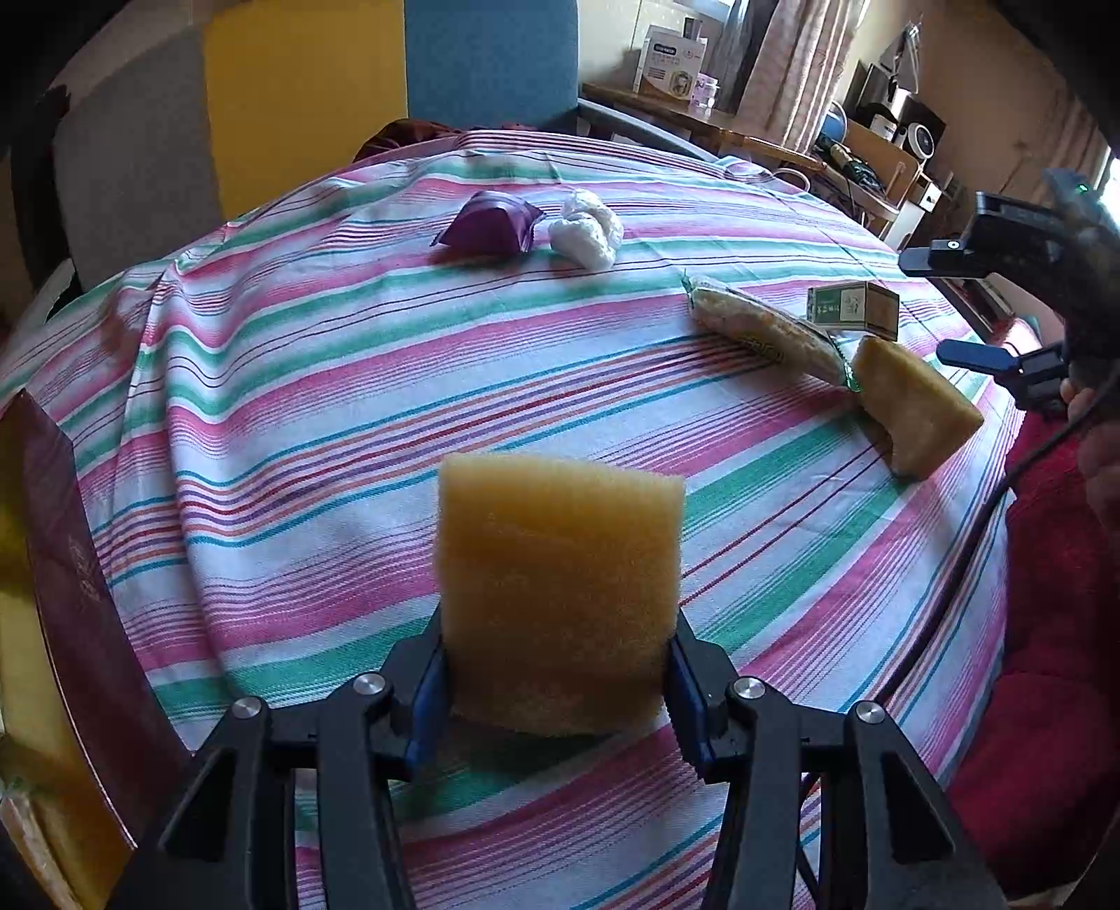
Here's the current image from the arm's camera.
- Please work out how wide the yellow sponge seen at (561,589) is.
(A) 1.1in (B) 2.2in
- (B) 2.2in
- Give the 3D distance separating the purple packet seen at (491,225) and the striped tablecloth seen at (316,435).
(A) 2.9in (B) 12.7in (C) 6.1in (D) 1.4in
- (C) 6.1in
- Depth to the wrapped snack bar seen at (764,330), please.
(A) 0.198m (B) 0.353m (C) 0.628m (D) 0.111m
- (A) 0.198m
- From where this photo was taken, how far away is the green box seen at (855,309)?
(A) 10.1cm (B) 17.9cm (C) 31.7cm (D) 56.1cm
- (B) 17.9cm
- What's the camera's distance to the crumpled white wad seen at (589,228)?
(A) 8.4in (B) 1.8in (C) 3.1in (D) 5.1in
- (A) 8.4in
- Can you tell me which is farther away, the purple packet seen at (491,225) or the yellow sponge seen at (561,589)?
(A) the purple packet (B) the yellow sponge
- (A) the purple packet
